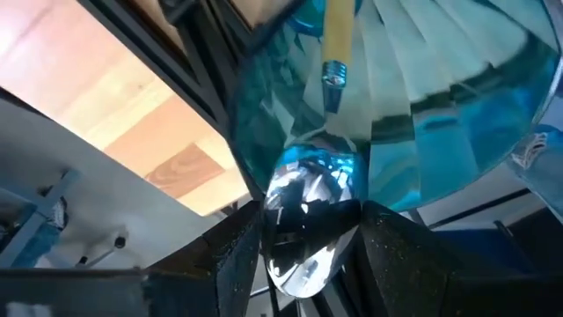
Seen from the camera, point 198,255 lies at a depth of 6.4 centimeters.
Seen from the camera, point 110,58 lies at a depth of 21.8 centimeters.
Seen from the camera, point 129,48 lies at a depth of 19.6 centimeters.
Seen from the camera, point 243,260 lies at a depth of 7.7 centimeters.
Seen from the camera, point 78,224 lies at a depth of 168.8 centimeters.
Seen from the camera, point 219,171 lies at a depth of 30.9 centimeters.
